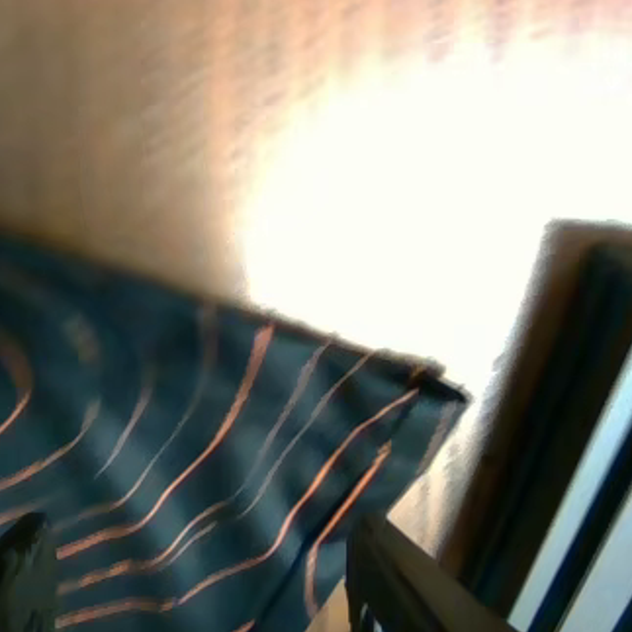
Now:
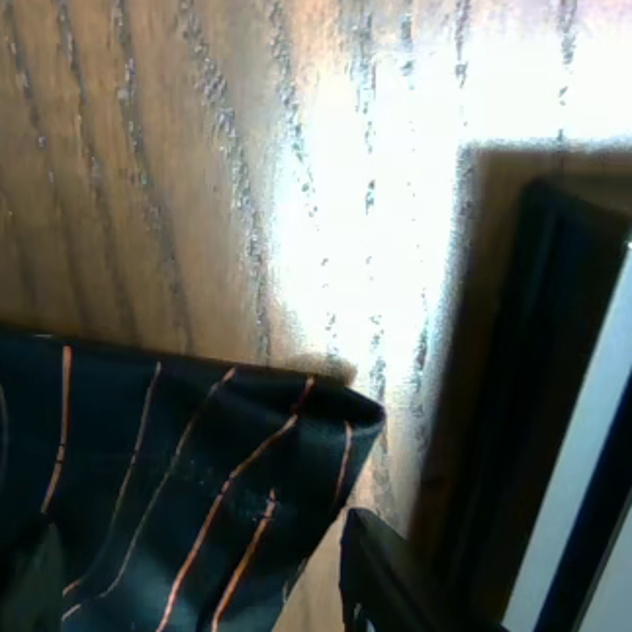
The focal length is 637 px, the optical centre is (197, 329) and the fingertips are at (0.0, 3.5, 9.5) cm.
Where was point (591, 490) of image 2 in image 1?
[609, 472]
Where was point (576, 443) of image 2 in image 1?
[603, 432]
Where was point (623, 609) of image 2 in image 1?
[617, 574]
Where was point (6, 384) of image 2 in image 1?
[217, 349]
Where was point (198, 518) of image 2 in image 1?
[321, 462]
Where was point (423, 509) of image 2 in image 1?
[479, 479]
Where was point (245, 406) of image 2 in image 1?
[376, 380]
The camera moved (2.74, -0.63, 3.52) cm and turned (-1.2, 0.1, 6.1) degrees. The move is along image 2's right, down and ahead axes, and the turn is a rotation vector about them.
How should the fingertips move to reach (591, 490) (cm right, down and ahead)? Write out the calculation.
In image 1: (609, 472)
Lens distortion: small
With the camera's turn undone = (609, 472) rotated by (1.2, -0.1, -6.1) degrees = (618, 414)
Shift in y = 414 − 490 = -76 px
Pixels from centre = 414 − 329 = 85 px
Depth = (focal length × move down − pixels from centre × move ahead) ÷ shift = (637 × (-0.63) − 85 × 3.52) ÷ (-76) = (-401.31 − 299.2) ÷ (-76) = -700.51 ÷ (-76) = 9.2 cm
Right of the camera = (x − centre x) × depth ÷ focal length = (591 − 197) × 9.2 ÷ 637 = 5.7 cm
Down from the camera = (y − centre y) × depth ÷ focal length = (490 − 329) × 9.2 ÷ 637 = 2.3 cm
Offset = (right, down, depth) − fingertips = (5.7, 2.3, 9.2) − (0.0, 3.5, 9.5) = (5.7, -1.2, -0.3) cm
Would the fingertips close on that exact spot? no
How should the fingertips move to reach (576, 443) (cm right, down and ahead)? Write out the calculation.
In image 1: (603, 432)
Lens distortion: small
With the camera's turn undone = (603, 432) rotated by (1.2, -0.1, -6.1) degrees = (608, 375)
Shift in y = 375 − 443 = -68 px
Pixels from centre = 375 − 329 = 46 px
Depth = (focal length × move down − pixels from centre × move ahead) ÷ shift = (637 × (-0.63) − 46 × 3.52) ÷ (-68) = (-401.31 − 161.92) ÷ (-68) = -563.23 ÷ (-68) = 8.3 cm
Right of the camera = (x − centre x) × depth ÷ focal length = (576 − 197) × 8.3 ÷ 637 = 4.9 cm
Down from the camera = (y − centre y) × depth ÷ focal length = (443 − 329) × 8.3 ÷ 637 = 1.5 cm
Offset = (right, down, depth) − fingertips = (4.9, 1.5, 8.3) − (0.0, 3.5, 9.5) = (4.9, -2.0, -1.2) cm
Would the fingertips close on that exact spot? no
